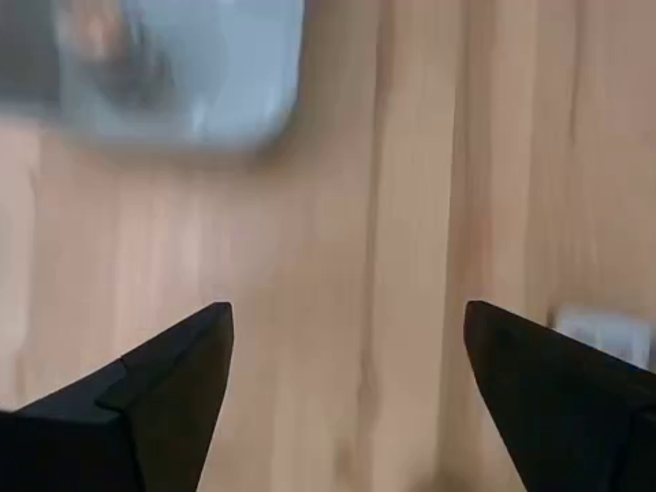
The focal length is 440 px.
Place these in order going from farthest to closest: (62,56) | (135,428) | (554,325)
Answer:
1. (554,325)
2. (62,56)
3. (135,428)

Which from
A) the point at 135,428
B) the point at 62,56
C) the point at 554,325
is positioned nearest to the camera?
the point at 135,428

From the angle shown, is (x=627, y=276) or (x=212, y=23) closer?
(x=212, y=23)

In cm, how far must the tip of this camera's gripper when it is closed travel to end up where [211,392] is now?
3.5

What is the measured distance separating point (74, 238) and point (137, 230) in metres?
0.035

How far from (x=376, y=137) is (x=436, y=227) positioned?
62 mm

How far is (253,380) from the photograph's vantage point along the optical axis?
24.5 cm

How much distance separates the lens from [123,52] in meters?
0.196

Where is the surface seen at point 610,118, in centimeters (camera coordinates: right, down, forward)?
(16.6, -7.6, 27.0)

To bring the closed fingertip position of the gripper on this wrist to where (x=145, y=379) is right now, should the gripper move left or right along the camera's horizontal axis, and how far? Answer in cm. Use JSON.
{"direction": "left", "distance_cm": 3.2}

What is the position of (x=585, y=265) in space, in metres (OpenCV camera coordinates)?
(0.151, 0.012, 0.267)

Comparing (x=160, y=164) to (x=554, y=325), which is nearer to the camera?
(x=160, y=164)

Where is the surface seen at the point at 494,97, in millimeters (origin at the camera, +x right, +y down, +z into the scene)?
(96, -86, 263)

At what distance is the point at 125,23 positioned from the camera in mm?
186

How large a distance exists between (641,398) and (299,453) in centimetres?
21.6

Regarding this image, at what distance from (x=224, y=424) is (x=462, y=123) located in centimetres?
21.8

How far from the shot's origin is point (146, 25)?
24.1cm

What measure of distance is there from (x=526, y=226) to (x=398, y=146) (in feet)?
0.289

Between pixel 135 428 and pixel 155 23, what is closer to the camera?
pixel 135 428

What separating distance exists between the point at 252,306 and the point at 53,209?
0.122 m

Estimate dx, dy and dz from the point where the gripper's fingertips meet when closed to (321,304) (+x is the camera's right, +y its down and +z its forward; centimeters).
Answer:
(-0.8, 1.3, 14.0)

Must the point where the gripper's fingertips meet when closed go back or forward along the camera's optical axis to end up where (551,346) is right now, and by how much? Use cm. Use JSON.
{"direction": "back", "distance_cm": 2.9}

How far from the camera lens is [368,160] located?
10.01 inches

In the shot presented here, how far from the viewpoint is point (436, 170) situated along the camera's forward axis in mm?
258

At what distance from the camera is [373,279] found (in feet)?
0.831

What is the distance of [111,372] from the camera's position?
68mm

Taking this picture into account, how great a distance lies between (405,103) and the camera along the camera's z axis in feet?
0.843
